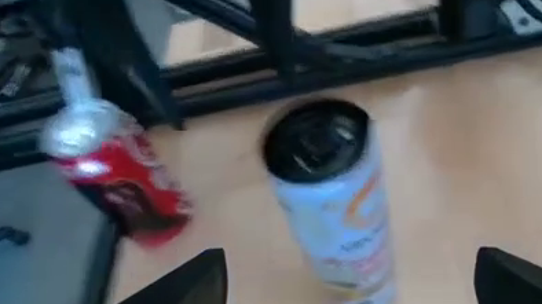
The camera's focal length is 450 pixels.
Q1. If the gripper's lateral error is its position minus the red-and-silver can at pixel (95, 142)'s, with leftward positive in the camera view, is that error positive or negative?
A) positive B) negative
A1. B) negative

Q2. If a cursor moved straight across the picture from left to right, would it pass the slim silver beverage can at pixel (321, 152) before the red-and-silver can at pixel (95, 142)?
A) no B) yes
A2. A) no

